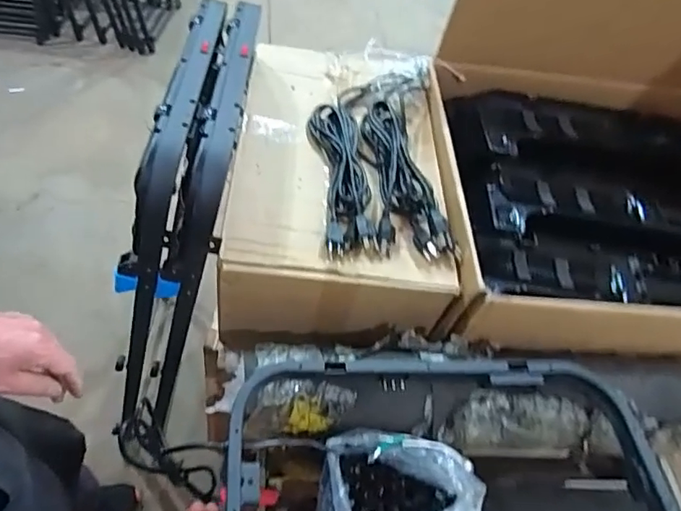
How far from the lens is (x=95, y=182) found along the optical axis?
6.298 ft

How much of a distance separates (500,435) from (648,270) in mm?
434

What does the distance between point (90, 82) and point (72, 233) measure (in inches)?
30.16

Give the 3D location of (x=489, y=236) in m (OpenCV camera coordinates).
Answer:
(0.246, -0.035, 0.916)

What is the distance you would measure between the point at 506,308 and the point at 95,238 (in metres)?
1.594

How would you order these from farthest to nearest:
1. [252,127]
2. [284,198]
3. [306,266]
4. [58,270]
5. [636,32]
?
[58,270]
[636,32]
[252,127]
[284,198]
[306,266]

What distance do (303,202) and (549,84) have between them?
58.0cm

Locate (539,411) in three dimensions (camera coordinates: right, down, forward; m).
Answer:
(0.246, 0.193, 0.709)

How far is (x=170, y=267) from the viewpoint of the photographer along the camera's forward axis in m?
0.729

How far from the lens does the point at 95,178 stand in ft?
6.372

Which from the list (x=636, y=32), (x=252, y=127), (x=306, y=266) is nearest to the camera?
(x=306, y=266)

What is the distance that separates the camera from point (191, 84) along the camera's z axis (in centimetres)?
69.8

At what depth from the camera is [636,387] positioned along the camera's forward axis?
76.6cm

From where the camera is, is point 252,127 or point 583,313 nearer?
point 583,313

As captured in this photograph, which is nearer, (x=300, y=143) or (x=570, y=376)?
(x=570, y=376)

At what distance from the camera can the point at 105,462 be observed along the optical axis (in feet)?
4.385

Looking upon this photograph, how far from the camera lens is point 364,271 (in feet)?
2.402

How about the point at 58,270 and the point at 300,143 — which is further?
the point at 58,270

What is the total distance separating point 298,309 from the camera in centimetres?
77.1

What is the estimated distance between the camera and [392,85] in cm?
95.6

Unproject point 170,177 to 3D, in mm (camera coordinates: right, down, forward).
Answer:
(-227, -104, 662)

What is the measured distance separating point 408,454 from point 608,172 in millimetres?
641

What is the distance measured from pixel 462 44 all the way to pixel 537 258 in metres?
0.445
